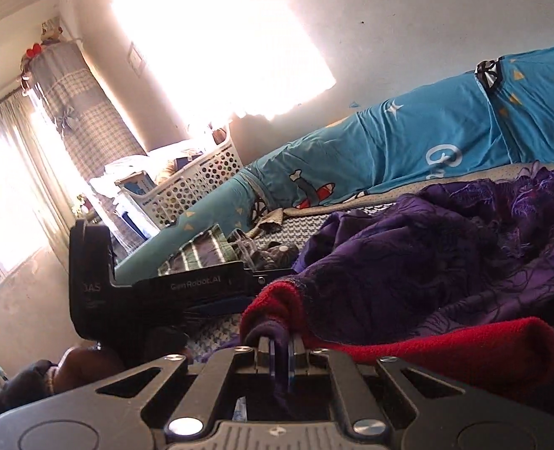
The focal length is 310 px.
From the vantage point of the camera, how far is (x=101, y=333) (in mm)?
197

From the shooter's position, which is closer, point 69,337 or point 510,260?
point 510,260

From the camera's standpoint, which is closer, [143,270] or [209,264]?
[209,264]

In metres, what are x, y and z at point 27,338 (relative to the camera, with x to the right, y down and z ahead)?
(-2.134, 0.891, 1.908)

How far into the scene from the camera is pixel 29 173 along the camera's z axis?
1.97m

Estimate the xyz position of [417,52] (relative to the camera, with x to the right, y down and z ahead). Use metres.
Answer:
(0.271, -0.347, 0.505)

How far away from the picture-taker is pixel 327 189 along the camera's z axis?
75.2cm

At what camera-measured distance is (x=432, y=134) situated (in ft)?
1.62

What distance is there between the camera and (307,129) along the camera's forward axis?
2.730ft

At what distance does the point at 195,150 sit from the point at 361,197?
1.795 ft

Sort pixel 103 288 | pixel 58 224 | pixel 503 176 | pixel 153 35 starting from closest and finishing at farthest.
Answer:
pixel 103 288 < pixel 503 176 < pixel 153 35 < pixel 58 224

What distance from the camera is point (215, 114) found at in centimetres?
104.9

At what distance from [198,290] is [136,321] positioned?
62 mm

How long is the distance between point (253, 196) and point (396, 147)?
1.546 ft

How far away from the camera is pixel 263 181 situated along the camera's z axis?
92.0 cm

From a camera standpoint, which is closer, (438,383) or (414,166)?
(438,383)

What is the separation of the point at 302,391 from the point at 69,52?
79.83 inches

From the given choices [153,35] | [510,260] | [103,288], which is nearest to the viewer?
[103,288]

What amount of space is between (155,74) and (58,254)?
1788mm

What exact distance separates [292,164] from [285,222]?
0.508 ft

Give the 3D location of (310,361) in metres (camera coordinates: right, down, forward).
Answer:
(0.011, 0.042, 0.092)

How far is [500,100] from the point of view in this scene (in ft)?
1.21

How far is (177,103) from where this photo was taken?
117.4cm
